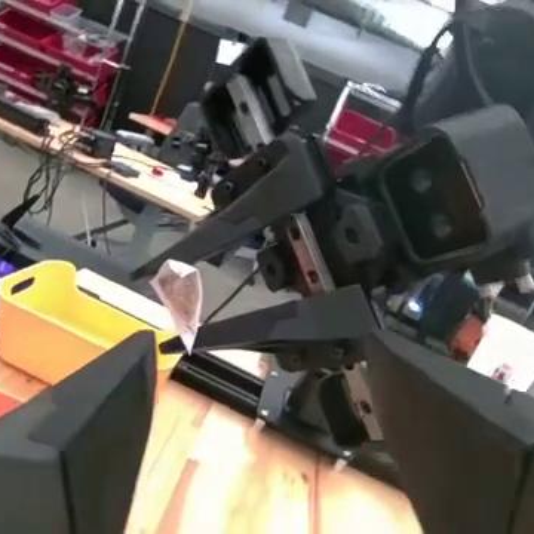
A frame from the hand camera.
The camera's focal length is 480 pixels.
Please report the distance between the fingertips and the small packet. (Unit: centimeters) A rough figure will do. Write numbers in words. five centimetres
